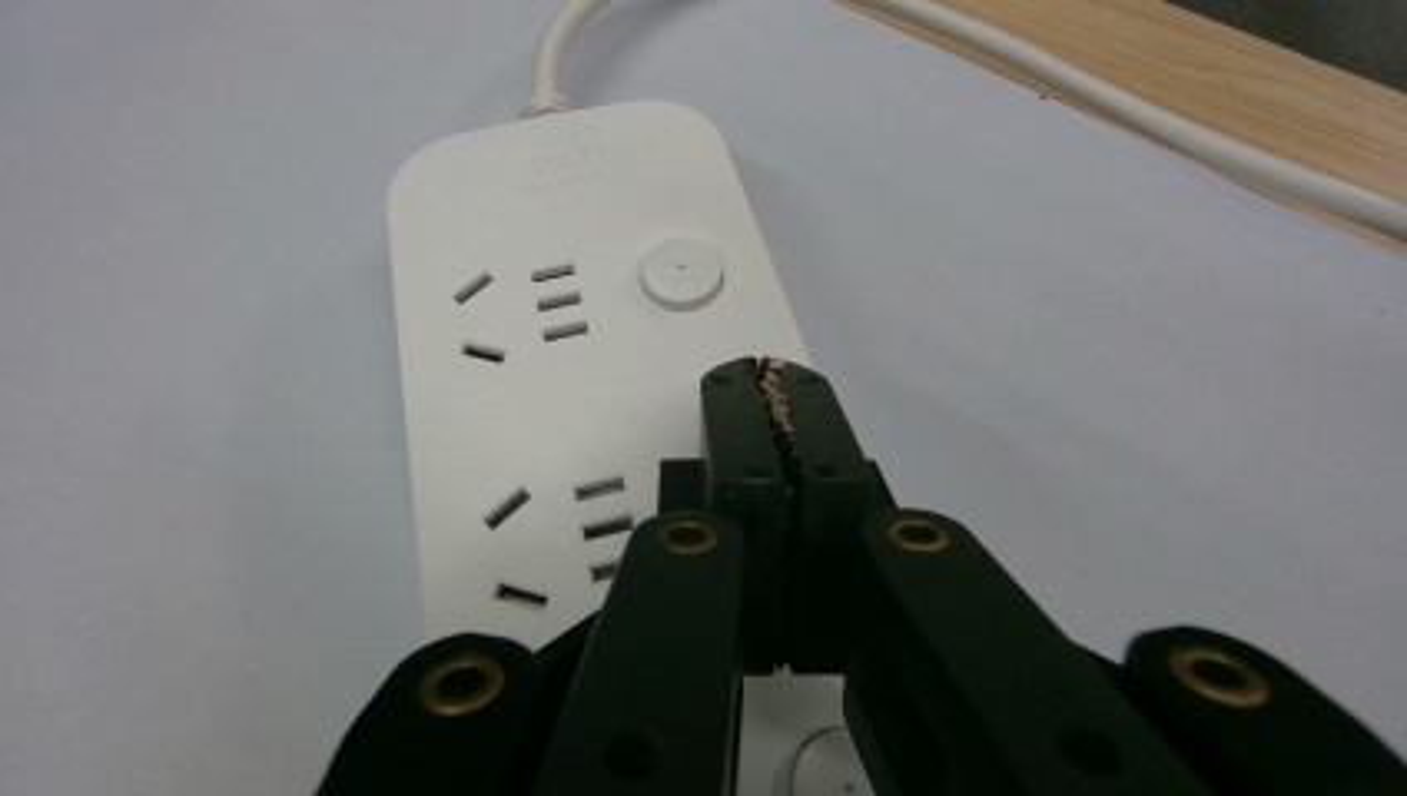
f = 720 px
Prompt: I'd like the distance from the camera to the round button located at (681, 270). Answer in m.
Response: Maybe 0.127 m.

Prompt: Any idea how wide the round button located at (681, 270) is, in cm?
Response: Best guess: 1.4 cm.

